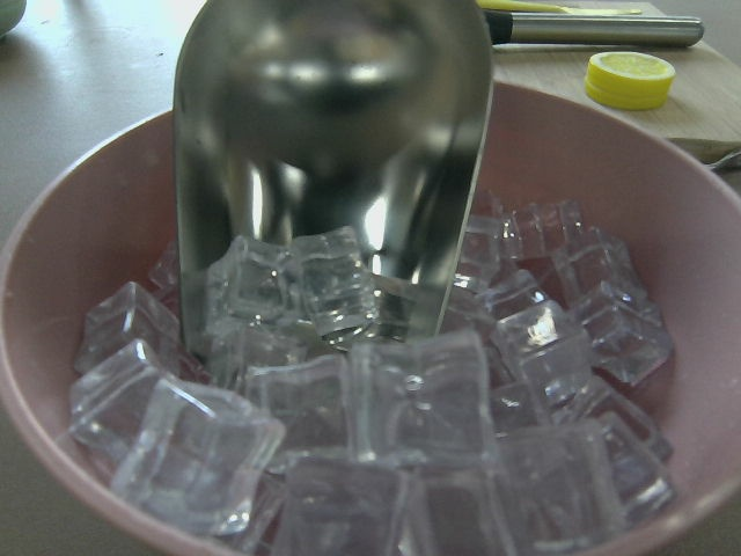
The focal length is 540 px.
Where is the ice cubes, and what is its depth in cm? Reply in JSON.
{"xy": [406, 407], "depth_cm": 12.5}
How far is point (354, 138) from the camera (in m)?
0.180
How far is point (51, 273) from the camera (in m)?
0.150
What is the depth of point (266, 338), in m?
0.151
